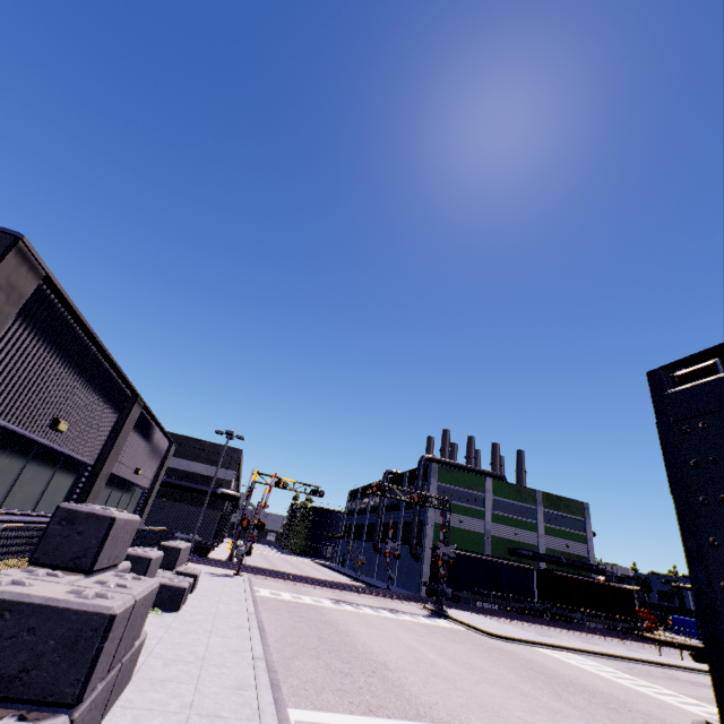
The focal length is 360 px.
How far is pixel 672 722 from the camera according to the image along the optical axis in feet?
41.4

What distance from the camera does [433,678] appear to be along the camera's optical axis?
1220cm

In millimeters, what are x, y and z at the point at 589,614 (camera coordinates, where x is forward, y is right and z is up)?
(40125, 25266, -28025)

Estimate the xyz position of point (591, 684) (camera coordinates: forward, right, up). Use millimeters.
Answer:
(15727, 9952, -14031)

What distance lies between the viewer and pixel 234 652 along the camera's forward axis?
32.7 feet

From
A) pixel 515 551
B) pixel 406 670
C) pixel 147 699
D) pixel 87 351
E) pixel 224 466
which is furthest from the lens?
pixel 515 551

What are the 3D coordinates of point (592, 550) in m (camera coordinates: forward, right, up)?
(49.09, 31.22, -25.54)

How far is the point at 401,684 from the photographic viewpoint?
1088cm

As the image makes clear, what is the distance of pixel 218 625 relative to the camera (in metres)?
12.4

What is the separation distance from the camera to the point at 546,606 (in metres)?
39.5

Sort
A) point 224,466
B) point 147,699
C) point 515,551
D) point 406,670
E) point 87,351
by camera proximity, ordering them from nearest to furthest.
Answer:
point 147,699 < point 87,351 < point 406,670 < point 224,466 < point 515,551

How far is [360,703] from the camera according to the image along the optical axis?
8.97m

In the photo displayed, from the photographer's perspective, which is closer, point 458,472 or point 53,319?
point 53,319

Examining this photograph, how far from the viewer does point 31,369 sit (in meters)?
7.30

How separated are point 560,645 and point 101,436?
2944cm

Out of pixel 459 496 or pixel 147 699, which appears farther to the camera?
pixel 459 496

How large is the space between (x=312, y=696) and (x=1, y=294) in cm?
1072

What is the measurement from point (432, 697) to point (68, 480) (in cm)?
1215

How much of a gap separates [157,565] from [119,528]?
6501mm

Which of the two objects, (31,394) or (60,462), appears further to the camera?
(60,462)

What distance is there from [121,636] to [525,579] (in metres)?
45.1

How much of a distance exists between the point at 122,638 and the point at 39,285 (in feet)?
20.5

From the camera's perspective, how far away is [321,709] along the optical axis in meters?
8.18
